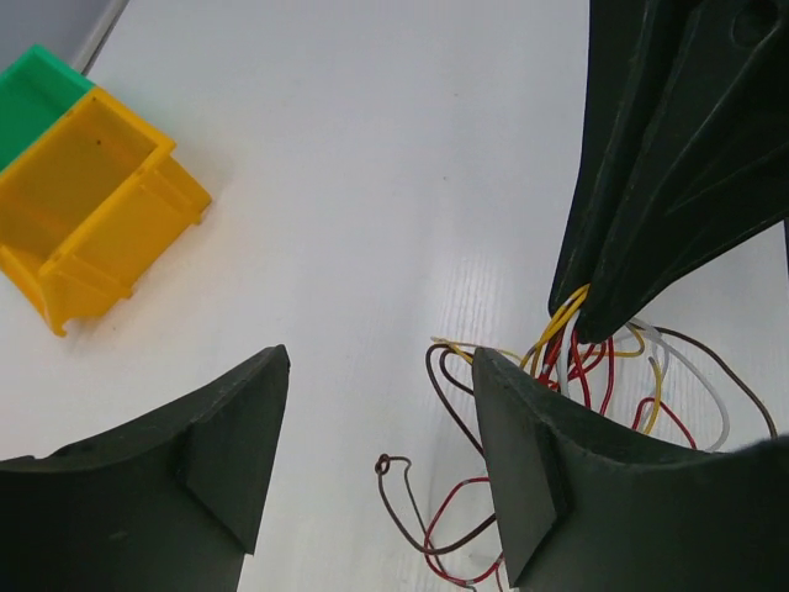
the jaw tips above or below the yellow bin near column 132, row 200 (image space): Below
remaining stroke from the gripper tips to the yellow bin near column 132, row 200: 21.6 cm
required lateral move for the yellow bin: Left
